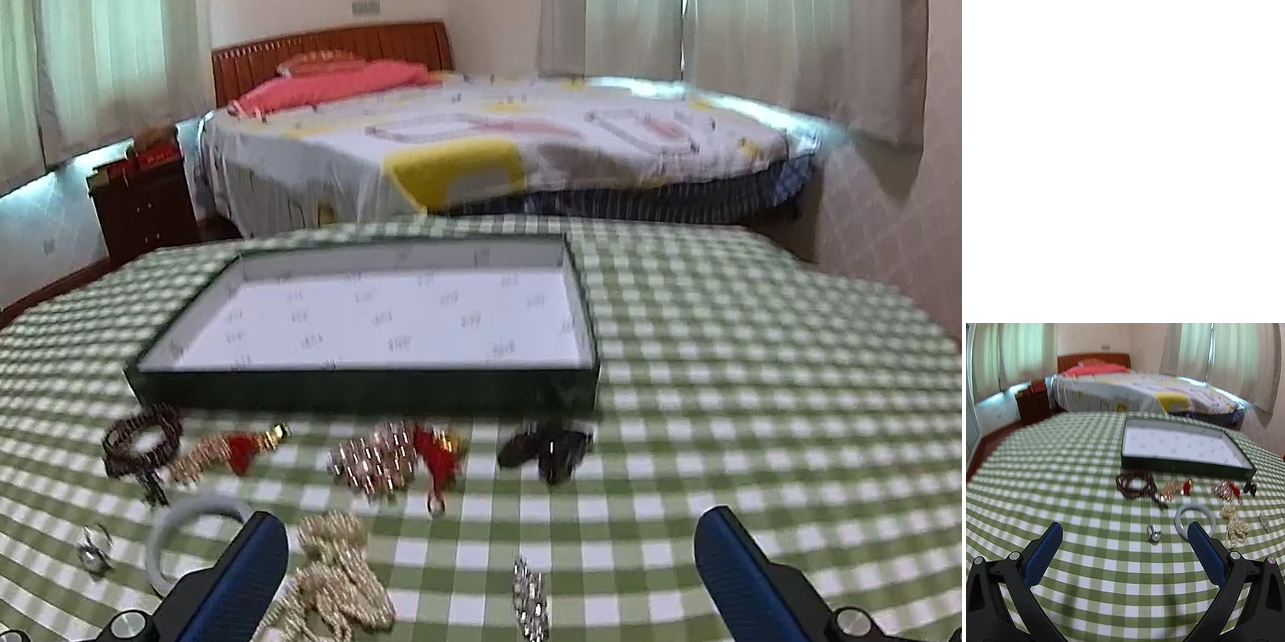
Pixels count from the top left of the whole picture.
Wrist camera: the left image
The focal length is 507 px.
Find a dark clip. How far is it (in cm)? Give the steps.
Pixel: (547, 449)
Edge pixels: (509, 437), (581, 461)
Size in the image = √((581 - 509)² + (461 - 437)²) = 76 px
True size ≈ 4.1 cm
Distance from the camera = focal length · true size / size in the image = 507 · 4.1 / 76 = 27.4 cm
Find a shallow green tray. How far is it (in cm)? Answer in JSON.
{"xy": [372, 378], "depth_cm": 29.1}
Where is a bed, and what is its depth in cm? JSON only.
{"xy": [504, 149], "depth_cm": 70.1}
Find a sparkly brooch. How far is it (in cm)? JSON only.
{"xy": [531, 602], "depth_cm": 20.2}
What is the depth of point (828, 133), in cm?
122.5
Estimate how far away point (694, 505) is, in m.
0.240
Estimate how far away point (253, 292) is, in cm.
46.4
